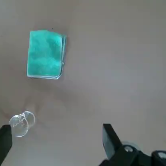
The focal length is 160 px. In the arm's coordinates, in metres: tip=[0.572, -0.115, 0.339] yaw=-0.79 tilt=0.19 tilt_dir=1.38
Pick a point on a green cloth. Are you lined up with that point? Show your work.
Green cloth: pixel (45, 54)
Where the gripper would land: (76, 92)
Error right in the picture ≈ -0.095 m
Error up in the picture ≈ 0.120 m
Picture right, in the arm's axes = (cos(yaw), sin(yaw)) = (cos(-0.79), sin(-0.79)) = (0.704, -0.710)
Picture up, in the arm's axes = (-sin(yaw), cos(yaw)) = (0.710, 0.704)
Move = error right * picture right + error up * picture up = -0.095 * (0.704, -0.710) + 0.120 * (0.710, 0.704) = (0.018, 0.152) m
Target = tip + move = (0.572, -0.115) + (0.018, 0.152) = (0.590, 0.037) m
Length of the move = sqrt(0.018^2 + 0.152^2) = 0.153 m
Lined up (within 0.02 m)? 0.153 >= 0.02, so no
